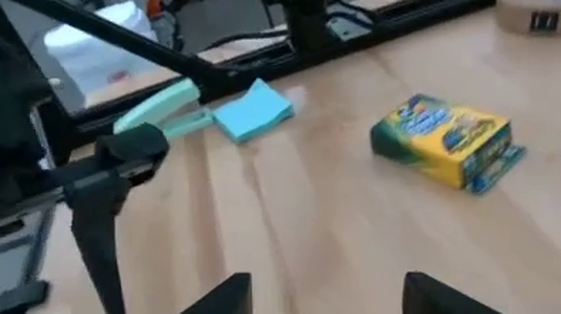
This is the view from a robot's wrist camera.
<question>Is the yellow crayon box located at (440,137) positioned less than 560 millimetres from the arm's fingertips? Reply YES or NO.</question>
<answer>YES</answer>
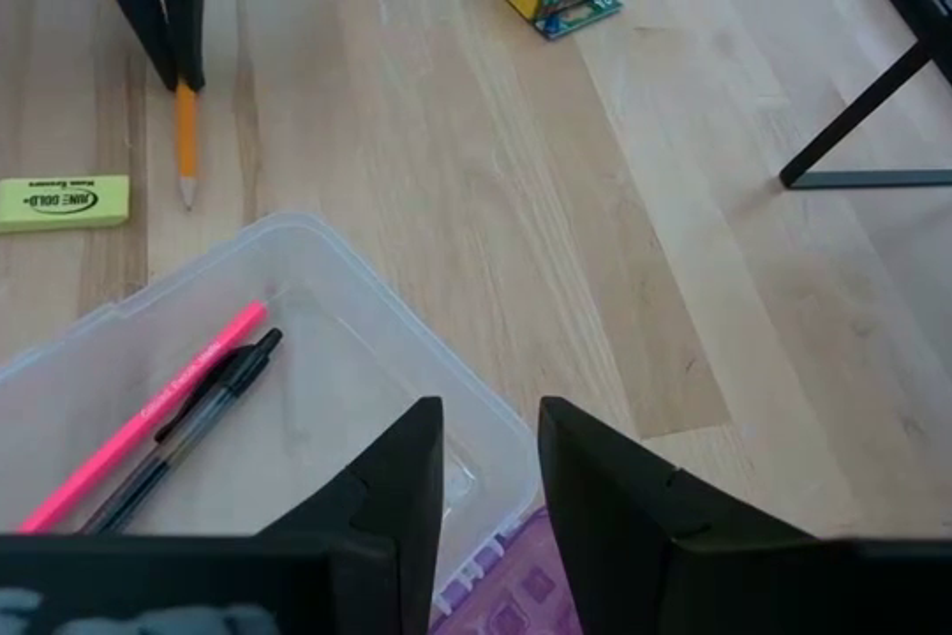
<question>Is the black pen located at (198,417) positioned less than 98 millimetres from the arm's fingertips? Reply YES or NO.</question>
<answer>NO</answer>
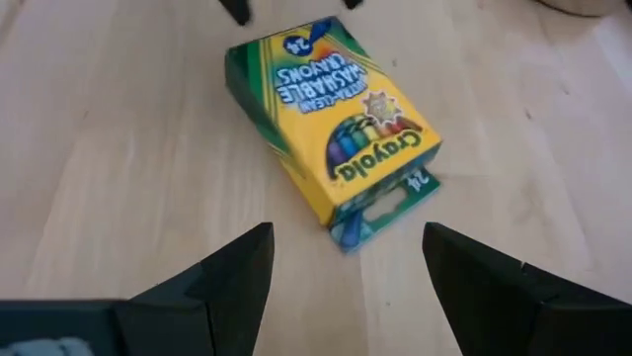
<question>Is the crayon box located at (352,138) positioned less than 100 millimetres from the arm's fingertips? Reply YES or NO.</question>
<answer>YES</answer>
